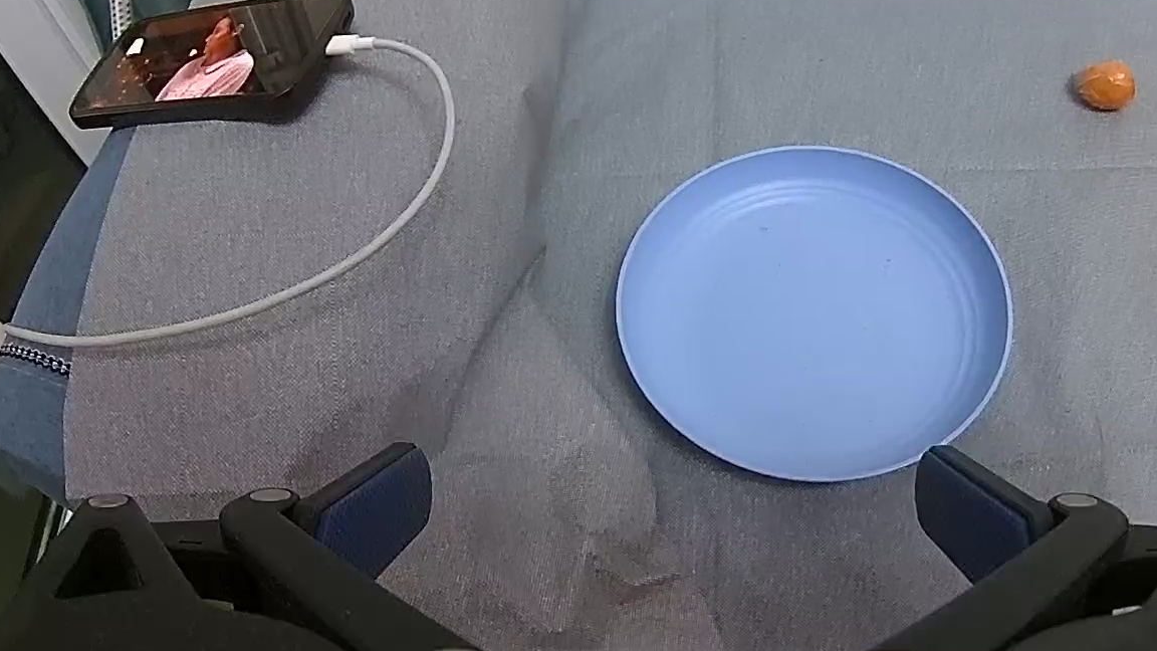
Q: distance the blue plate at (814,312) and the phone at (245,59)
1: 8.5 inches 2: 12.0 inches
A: 2
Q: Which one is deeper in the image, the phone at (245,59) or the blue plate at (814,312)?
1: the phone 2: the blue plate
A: 2
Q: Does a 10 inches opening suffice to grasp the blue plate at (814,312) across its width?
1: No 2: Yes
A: 2
